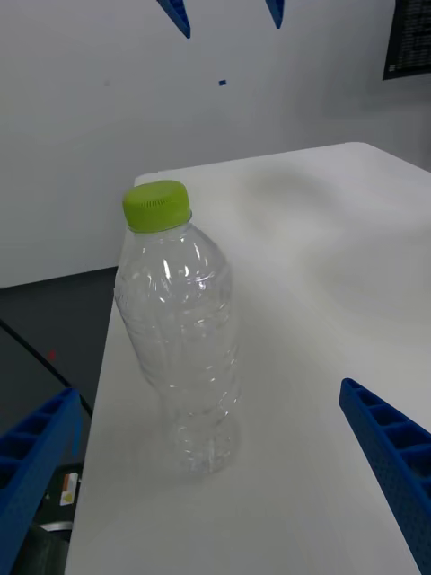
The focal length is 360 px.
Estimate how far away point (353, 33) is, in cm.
154.2
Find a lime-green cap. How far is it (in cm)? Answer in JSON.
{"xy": [165, 204], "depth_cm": 15.7}
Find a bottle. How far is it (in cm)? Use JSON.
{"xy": [174, 296], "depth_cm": 16.7}
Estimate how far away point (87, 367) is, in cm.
144.9
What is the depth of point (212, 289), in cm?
17.6
